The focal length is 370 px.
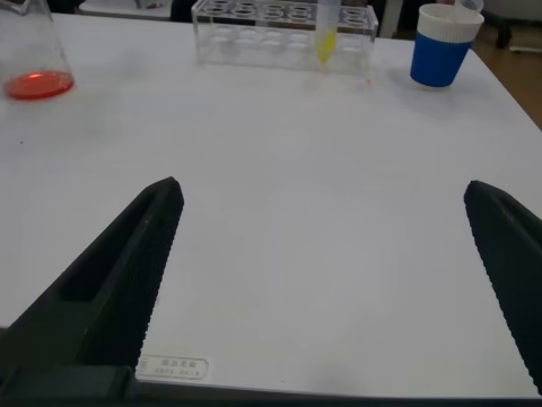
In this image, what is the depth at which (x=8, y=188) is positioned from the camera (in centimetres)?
32.7

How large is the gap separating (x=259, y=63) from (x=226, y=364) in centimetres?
42.0

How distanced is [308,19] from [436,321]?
0.43 meters

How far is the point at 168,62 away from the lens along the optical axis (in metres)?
0.52

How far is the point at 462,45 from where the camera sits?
429mm

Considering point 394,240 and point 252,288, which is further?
point 394,240

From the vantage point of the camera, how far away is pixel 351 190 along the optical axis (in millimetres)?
330

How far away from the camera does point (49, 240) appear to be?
28.4 cm

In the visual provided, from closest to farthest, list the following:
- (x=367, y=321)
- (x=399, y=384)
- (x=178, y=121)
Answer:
(x=399, y=384), (x=367, y=321), (x=178, y=121)

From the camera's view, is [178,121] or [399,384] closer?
[399,384]

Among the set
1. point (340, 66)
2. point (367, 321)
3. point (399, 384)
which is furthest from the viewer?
point (340, 66)

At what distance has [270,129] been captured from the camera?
0.40m

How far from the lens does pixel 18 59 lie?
400 mm

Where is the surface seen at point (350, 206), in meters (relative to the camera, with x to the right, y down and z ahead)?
(0.070, 0.002, 0.315)

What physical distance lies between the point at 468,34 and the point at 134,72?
0.42m

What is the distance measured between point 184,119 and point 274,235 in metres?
0.20

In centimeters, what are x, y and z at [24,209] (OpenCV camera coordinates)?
(-19.8, 0.5, 30.8)

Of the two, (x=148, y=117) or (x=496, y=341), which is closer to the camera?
(x=496, y=341)

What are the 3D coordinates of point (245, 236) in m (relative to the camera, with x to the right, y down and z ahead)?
(-0.019, 0.026, 0.288)

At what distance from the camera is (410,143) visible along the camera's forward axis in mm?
389

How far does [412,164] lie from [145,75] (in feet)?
1.17

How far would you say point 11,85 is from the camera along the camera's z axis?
42.0cm

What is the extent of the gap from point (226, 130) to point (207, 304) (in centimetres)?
21.2
